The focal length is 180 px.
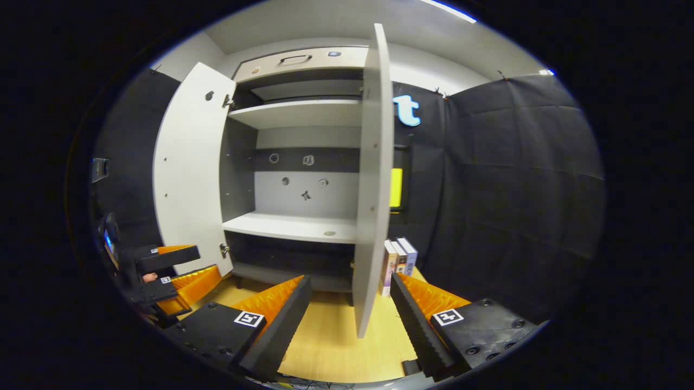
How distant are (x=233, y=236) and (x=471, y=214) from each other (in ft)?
3.87

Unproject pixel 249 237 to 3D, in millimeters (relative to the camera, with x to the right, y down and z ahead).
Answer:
(-432, 189, 648)

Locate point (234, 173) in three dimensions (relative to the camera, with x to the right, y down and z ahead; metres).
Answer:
(-0.430, -0.113, 0.544)

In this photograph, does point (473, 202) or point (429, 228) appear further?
point (429, 228)

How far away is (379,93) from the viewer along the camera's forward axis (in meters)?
0.19

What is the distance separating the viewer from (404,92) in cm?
90.3

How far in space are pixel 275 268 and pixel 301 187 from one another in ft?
1.29

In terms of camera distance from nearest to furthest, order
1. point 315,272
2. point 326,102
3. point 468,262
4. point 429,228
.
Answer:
point 326,102
point 315,272
point 468,262
point 429,228

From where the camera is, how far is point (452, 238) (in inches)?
36.13

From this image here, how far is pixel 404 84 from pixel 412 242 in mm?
1236

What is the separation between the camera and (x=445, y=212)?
97.7 cm

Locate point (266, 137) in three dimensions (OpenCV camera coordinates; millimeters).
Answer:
(-367, -317, 668)

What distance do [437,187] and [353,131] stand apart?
67.9cm

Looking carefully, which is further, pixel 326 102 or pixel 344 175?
pixel 344 175

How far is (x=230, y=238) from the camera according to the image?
1.681 feet

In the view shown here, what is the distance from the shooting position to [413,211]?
1.02 metres

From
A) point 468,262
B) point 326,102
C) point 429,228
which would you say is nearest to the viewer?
point 326,102

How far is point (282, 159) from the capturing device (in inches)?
26.96

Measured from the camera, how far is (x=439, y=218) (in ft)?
3.33

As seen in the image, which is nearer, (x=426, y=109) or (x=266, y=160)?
(x=266, y=160)

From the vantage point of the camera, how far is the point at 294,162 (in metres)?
0.69

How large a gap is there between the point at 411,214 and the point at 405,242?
414 millimetres

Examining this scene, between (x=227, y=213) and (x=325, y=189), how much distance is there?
0.41 m
